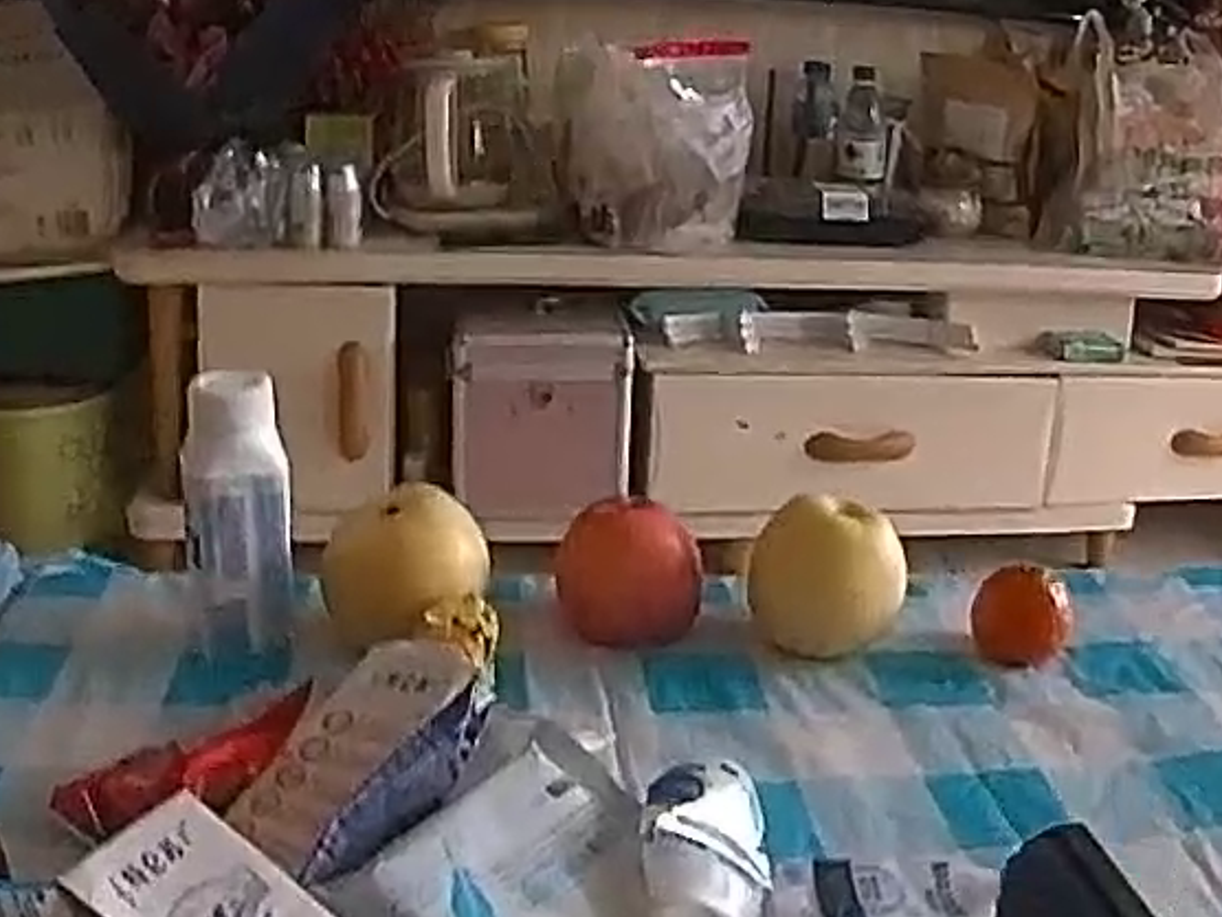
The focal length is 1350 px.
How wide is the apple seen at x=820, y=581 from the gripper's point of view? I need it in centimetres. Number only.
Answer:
7.9
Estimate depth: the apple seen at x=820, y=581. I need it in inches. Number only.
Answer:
24.5
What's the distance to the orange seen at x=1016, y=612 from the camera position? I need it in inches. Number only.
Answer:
24.5
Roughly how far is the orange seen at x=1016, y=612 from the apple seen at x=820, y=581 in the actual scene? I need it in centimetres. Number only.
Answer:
10.5
